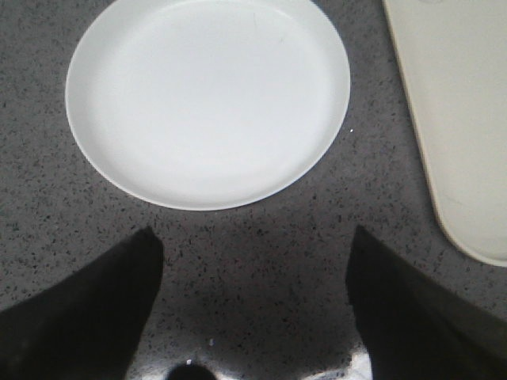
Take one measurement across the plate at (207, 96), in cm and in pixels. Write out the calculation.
Real span ~ 17.8 cm
Edges: (66, 105), (347, 105)
Span in the image = 347 - 66 = 281 px
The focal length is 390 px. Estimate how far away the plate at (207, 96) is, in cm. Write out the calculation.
Depth = focal length * real span / span in the image = 390 * 17.8 / 281 = 24.7 cm
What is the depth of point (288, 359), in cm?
20.8
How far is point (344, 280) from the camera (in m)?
0.22
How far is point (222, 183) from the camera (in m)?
0.24
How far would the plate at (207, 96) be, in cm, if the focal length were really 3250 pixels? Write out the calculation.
Depth = focal length * real span / span in the image = 3250 * 17.8 / 281 = 205.9 cm
